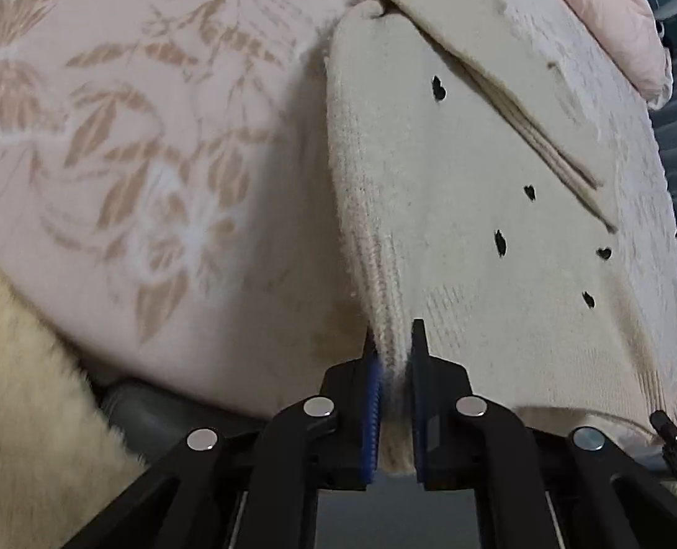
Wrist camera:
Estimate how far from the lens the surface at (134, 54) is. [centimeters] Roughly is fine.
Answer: The camera depth at the surface at (134, 54) is 17 cm.
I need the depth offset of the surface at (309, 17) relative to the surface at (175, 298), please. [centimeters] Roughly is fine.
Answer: The offset in depth of the surface at (309, 17) relative to the surface at (175, 298) is 7 cm.
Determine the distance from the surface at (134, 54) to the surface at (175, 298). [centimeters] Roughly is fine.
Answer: The segment joining the surface at (134, 54) and the surface at (175, 298) has a length of 14 cm.
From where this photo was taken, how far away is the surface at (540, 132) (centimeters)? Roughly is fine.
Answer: The estimated depth of the surface at (540, 132) from the camera is 35 cm.
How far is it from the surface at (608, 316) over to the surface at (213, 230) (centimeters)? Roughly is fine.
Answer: The surface at (608, 316) and the surface at (213, 230) are 39 cm apart.
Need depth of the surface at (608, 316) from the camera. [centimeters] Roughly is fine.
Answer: Measured from the camera, the surface at (608, 316) is 34 cm away.
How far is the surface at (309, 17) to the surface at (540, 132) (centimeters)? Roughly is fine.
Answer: The surface at (309, 17) and the surface at (540, 132) sit about 27 cm from each other.
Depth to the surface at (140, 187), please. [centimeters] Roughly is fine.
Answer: The camera depth at the surface at (140, 187) is 17 cm.
